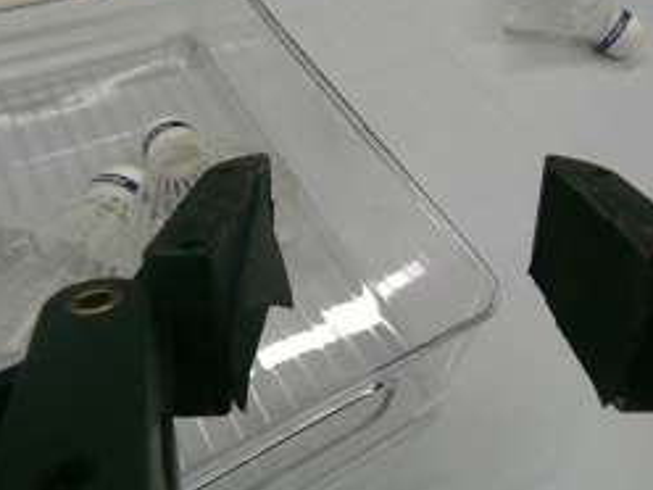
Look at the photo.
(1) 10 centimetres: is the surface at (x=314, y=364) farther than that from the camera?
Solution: Yes.
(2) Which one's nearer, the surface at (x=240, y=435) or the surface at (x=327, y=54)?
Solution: The surface at (x=240, y=435).
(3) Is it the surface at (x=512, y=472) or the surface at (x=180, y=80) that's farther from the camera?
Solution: The surface at (x=180, y=80).
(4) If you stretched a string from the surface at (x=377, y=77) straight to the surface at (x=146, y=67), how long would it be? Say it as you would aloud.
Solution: Thirteen centimetres.
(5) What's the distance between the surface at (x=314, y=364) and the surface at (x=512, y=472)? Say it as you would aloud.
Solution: Eight centimetres.
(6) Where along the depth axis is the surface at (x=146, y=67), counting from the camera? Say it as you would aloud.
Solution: Thirty-two centimetres.
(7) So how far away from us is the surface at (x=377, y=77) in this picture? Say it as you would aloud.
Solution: Thirty-two centimetres.
